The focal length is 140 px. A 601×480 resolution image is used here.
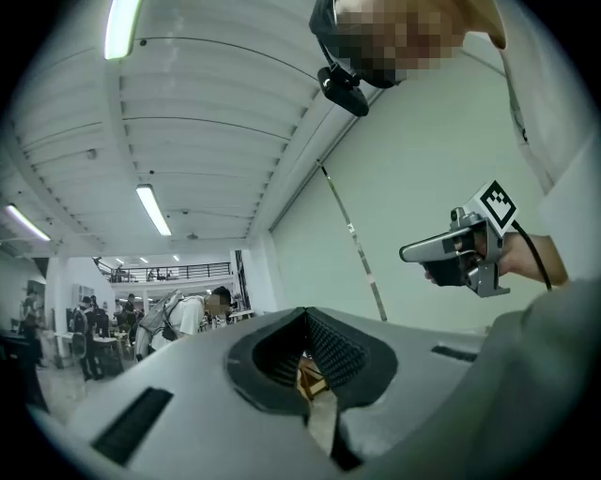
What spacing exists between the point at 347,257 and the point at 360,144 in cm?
111.0

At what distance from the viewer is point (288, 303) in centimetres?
240.4

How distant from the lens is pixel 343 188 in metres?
1.370

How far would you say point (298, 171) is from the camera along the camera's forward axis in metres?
1.718

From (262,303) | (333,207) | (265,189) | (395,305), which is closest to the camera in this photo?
(395,305)

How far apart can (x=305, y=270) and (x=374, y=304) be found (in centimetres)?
103.9

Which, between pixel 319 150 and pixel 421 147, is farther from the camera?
pixel 319 150

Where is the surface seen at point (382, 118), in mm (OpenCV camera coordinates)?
(713, -1078, 933)

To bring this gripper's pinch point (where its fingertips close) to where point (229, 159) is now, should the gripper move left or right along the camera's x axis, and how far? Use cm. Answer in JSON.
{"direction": "left", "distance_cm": 91.7}

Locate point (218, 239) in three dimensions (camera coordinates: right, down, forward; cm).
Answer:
(-214.4, 0.6, 331.1)

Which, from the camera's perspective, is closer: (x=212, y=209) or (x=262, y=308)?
(x=212, y=209)

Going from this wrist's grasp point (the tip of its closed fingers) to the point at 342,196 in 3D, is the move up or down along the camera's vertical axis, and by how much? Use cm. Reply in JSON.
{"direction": "up", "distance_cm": 49.4}

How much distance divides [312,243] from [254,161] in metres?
1.322

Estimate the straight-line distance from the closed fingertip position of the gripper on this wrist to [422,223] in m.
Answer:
1.090

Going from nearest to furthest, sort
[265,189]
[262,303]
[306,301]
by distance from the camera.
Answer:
1. [306,301]
2. [265,189]
3. [262,303]

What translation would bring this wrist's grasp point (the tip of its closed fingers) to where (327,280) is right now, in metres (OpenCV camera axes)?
(0.278, 0.428, 1.478)

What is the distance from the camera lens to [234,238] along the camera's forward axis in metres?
3.529

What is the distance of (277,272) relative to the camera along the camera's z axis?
2.639 meters

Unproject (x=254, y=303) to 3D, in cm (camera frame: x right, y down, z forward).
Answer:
(-140.2, 186.1, 379.0)

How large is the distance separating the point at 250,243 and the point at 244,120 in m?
2.893

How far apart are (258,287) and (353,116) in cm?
355.5

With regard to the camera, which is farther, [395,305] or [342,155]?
[342,155]

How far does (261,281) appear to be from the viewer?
2974 millimetres

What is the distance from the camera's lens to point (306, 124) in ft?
4.263

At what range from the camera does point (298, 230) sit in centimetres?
208.0

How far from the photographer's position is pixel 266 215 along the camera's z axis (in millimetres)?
2481

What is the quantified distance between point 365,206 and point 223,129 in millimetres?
1637
